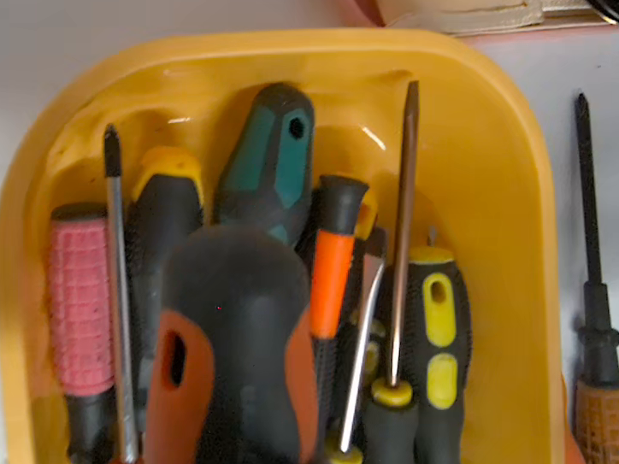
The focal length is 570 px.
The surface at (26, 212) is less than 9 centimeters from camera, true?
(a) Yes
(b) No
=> b
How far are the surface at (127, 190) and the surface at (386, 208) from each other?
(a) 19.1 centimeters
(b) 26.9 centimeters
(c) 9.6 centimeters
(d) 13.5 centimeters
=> c
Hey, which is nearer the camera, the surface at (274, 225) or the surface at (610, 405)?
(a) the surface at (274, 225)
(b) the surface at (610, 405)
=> a
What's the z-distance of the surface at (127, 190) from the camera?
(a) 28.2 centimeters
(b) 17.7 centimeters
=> b
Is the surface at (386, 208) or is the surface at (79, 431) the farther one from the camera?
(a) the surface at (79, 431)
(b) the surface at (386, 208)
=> b
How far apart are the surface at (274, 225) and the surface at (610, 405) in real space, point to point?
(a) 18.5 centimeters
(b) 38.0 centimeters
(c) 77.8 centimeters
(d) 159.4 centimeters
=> a
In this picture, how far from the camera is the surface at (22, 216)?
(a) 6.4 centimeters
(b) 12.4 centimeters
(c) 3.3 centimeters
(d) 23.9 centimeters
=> b
